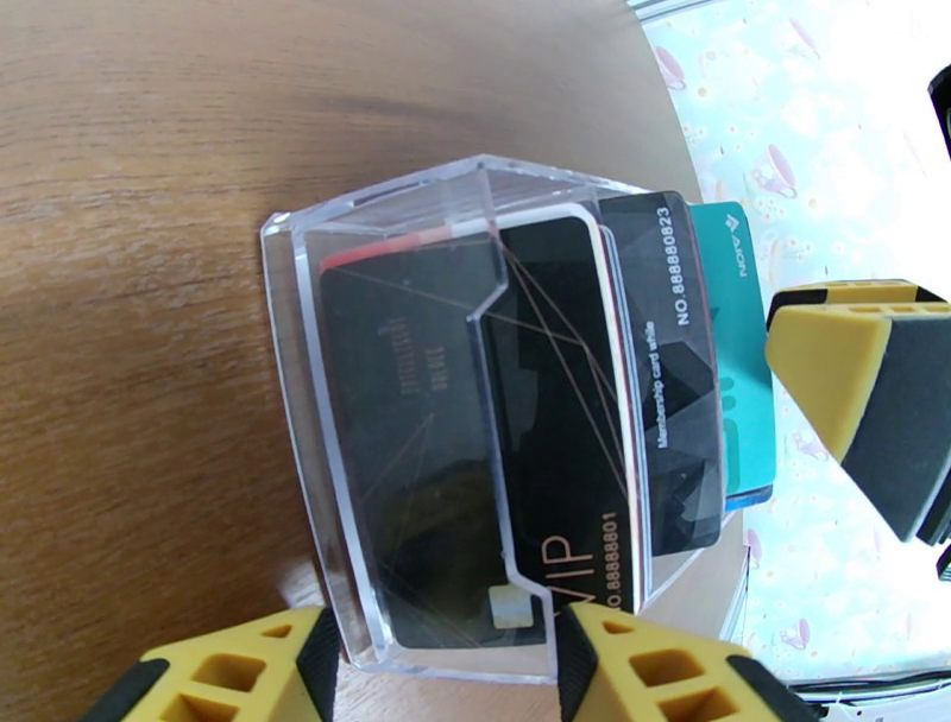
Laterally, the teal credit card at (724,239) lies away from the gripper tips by 68 mm right.
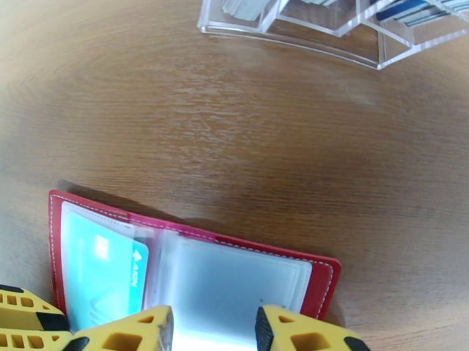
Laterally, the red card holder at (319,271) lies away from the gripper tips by 41 mm right.
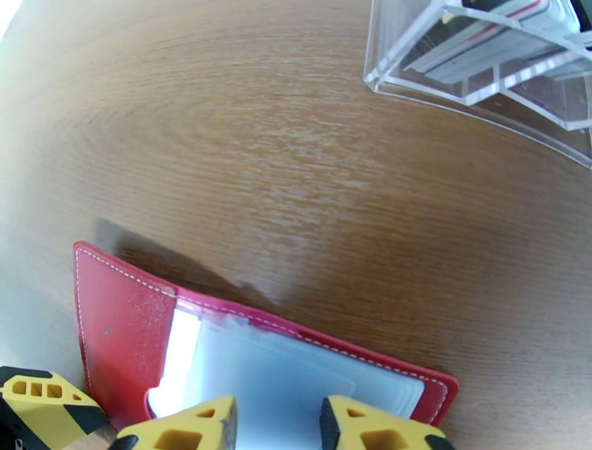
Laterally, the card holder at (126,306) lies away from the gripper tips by 65 mm left.
